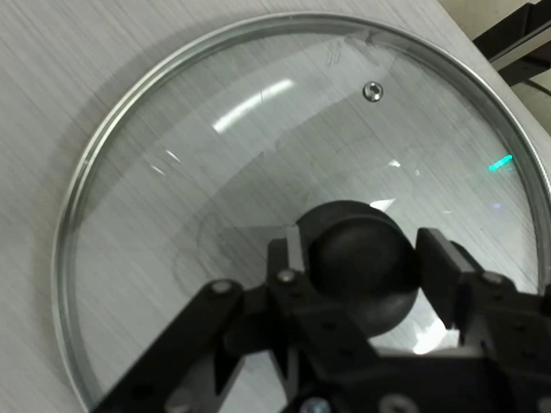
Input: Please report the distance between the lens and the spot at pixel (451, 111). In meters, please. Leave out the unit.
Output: 0.23
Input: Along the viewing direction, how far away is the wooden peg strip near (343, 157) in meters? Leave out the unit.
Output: no wooden peg strip in view
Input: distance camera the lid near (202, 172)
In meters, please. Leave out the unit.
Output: 0.22
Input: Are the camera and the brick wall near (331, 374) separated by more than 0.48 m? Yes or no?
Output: can't see any brick wall
